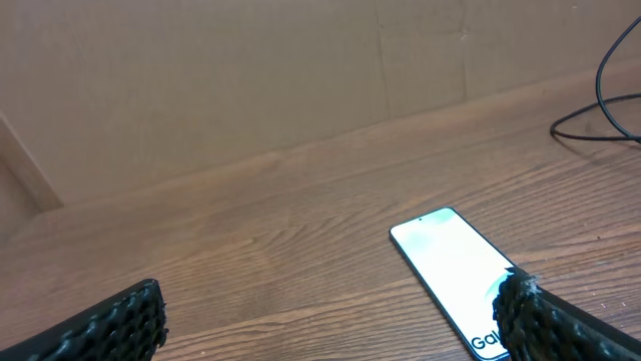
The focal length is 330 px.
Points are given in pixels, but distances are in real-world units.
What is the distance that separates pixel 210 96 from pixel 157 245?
27.1 centimetres

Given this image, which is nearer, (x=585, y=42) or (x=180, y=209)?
(x=180, y=209)

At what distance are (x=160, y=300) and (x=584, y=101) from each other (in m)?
0.63

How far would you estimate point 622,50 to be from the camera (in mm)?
596

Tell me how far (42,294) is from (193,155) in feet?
1.00

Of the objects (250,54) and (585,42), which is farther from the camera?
(585,42)

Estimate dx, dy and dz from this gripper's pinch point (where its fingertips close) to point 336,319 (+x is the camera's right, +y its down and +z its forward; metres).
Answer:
(0.013, 0.086, 0.186)

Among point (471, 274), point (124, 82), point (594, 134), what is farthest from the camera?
point (124, 82)

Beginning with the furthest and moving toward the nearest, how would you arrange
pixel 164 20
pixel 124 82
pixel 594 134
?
pixel 124 82
pixel 164 20
pixel 594 134

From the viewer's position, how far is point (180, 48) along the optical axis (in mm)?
536

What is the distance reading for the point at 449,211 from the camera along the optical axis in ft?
1.15

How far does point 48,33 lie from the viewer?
511mm

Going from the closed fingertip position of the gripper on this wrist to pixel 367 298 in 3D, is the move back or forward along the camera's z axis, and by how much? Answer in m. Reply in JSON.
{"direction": "forward", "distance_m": 0.197}

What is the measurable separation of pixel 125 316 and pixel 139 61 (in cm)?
58.7

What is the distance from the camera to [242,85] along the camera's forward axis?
1.871 ft

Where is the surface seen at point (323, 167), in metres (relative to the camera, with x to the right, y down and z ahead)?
(0.002, -0.021, 0.523)

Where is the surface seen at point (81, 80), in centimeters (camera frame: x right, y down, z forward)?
(-40.6, -17.0, 54.6)

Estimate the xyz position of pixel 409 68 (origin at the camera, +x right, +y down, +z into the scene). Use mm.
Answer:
(156, -201, 581)

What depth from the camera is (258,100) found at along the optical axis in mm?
584

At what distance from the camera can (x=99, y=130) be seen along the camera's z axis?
0.59m

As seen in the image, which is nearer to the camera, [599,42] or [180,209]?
[180,209]

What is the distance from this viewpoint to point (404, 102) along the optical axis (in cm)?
60.8

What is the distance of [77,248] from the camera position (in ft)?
1.63

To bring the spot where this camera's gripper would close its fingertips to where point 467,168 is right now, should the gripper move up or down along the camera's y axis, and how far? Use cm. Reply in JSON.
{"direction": "up", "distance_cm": 5.0}

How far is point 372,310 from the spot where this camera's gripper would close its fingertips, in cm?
20.5

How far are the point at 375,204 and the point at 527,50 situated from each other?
1.443 feet

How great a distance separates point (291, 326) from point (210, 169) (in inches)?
16.37
